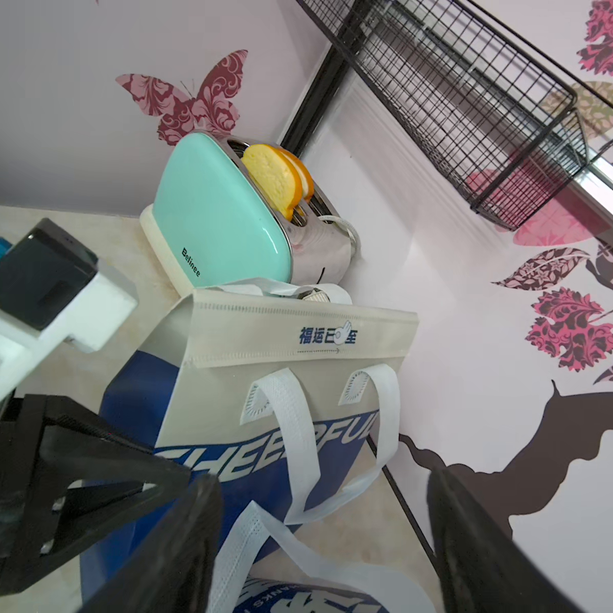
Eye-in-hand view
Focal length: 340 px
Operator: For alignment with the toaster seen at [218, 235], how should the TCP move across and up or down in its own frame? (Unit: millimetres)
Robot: You'd move 135 mm to the left and 42 mm down.
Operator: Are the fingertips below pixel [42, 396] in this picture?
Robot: Yes.
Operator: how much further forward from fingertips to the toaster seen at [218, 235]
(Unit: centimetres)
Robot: Roughly 35.1 cm ahead of the tips.
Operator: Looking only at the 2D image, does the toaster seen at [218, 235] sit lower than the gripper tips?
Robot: No.
